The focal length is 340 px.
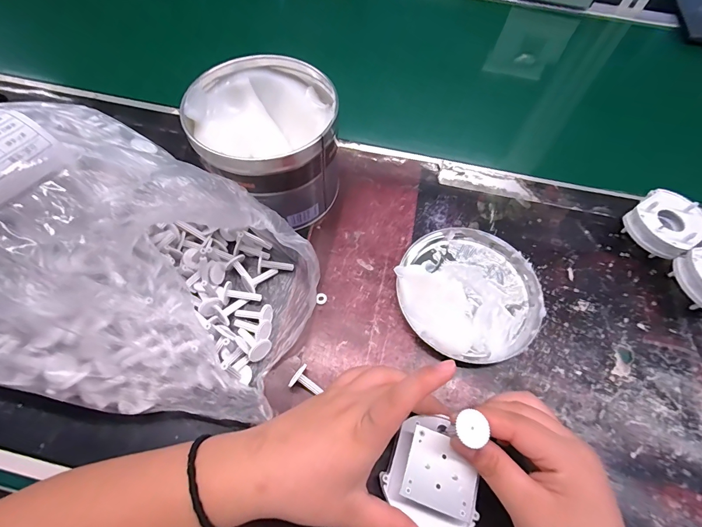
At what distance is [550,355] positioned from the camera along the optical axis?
0.298m

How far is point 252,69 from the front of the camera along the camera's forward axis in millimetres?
317

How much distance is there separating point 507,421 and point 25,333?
31.3 centimetres

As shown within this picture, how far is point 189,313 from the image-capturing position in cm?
26.5

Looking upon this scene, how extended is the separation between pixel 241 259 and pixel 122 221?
0.105 m

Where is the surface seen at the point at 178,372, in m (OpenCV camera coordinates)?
(-0.131, 0.083, 0.260)

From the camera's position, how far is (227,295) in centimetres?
30.0

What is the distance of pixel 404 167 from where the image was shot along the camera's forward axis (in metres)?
0.391

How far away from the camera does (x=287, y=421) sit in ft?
0.733

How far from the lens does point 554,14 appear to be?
595 mm

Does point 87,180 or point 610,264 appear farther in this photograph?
point 610,264

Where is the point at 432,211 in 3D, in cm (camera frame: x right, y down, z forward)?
(8.6, -5.5, 36.4)

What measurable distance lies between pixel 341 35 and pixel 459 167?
43.2 centimetres

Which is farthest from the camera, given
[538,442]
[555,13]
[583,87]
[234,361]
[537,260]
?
[583,87]

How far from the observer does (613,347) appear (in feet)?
0.992

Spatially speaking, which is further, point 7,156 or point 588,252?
point 588,252

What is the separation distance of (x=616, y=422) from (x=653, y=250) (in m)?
0.170

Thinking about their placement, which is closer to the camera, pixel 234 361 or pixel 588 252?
pixel 234 361

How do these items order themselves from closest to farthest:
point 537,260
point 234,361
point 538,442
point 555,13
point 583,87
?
point 538,442 < point 234,361 < point 537,260 < point 555,13 < point 583,87

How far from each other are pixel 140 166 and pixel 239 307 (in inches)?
5.27

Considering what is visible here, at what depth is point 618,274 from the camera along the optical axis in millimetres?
336

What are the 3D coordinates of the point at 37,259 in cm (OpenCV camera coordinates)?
(-19.2, -0.3, 21.1)

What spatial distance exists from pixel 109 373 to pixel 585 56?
910 mm
